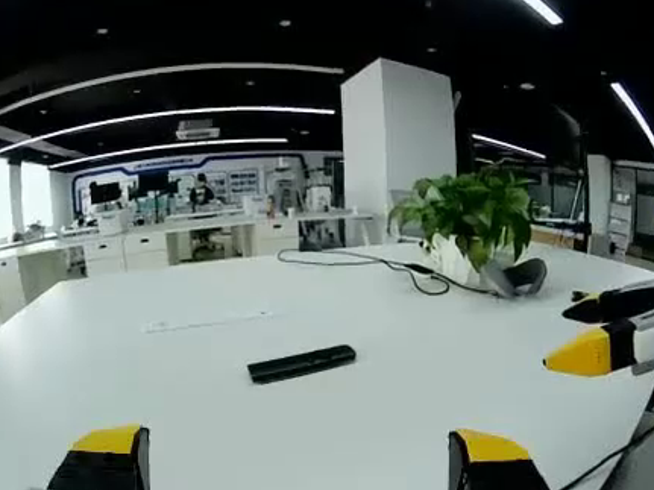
depth from camera for the surface at (339, 175) -> 17 feet
depth from camera for the surface at (125, 380) -> 1 foot
depth from camera for the surface at (199, 123) -> 16 feet
